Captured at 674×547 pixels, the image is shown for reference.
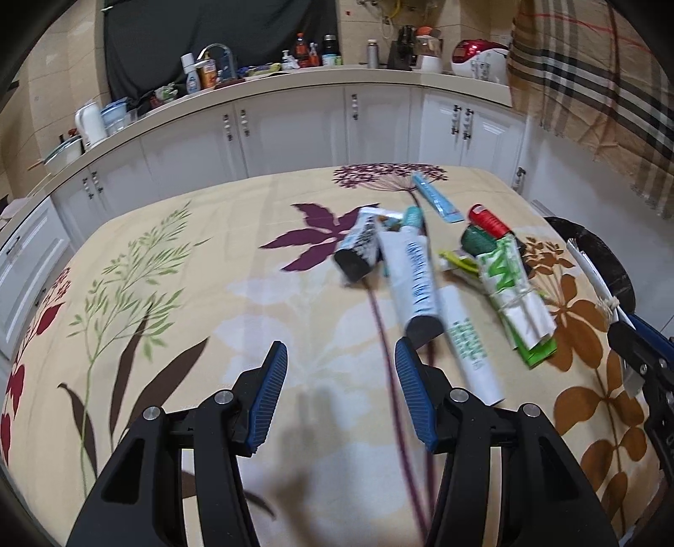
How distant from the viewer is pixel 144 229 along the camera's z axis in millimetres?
298

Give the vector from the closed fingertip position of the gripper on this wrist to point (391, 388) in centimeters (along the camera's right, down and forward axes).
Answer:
(3.0, 2.7, 0.9)

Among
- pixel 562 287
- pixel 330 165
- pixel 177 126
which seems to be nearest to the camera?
pixel 562 287

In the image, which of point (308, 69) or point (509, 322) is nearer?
point (509, 322)

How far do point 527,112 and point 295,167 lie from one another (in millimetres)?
908

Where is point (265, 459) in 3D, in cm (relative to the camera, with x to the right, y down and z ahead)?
(-4.1, 9.6, 11.1)

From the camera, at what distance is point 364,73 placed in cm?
76.6

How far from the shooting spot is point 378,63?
108.0 cm

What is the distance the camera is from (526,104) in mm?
395

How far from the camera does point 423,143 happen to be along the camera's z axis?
1017 mm

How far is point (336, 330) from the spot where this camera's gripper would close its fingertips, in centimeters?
3.9

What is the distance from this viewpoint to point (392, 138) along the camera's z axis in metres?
1.02

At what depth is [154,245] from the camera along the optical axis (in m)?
0.26

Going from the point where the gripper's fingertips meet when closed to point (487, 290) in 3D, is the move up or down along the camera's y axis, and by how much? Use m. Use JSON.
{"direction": "up", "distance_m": 0.029}

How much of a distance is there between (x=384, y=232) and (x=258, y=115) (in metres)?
0.94

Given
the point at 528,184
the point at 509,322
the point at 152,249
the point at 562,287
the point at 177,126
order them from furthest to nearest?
the point at 177,126, the point at 528,184, the point at 152,249, the point at 562,287, the point at 509,322

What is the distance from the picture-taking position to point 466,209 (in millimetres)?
268

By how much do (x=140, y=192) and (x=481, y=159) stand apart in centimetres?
138.8

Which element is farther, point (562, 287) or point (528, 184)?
point (528, 184)

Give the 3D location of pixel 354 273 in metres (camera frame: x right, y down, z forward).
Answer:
(0.010, -0.006, 0.185)

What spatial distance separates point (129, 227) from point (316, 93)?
0.86 m

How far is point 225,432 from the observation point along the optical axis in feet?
0.20

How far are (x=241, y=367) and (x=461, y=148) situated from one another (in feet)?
3.19

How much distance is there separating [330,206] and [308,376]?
0.20 metres

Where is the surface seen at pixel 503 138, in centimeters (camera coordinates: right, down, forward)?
(48.6, -43.1, 57.1)

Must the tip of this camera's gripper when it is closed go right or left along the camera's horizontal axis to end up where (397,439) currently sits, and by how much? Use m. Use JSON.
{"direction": "right", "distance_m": 0.031}

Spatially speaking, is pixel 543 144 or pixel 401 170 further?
pixel 543 144
